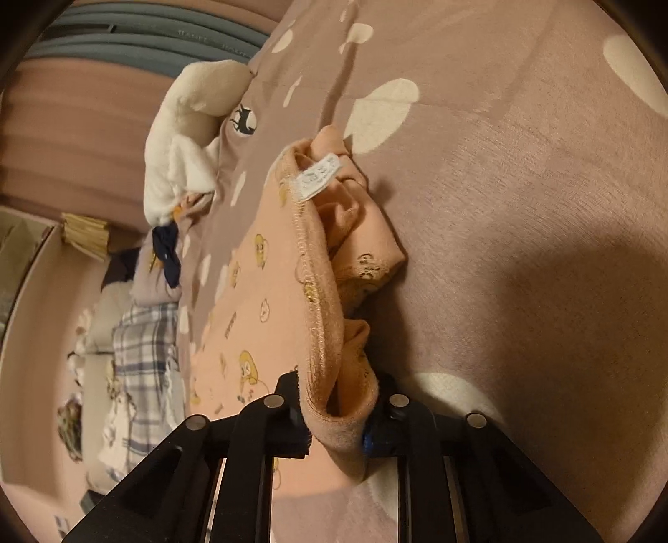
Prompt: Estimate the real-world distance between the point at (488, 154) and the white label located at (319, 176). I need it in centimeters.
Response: ~7.2 centimetres

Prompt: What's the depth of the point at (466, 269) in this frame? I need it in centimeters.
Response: ~8.0 centimetres

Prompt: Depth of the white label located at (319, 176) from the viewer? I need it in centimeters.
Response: ~10.5 centimetres

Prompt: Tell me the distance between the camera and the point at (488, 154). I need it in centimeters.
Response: ~7.7 centimetres

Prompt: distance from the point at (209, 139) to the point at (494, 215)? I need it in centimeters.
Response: ~64.0 centimetres

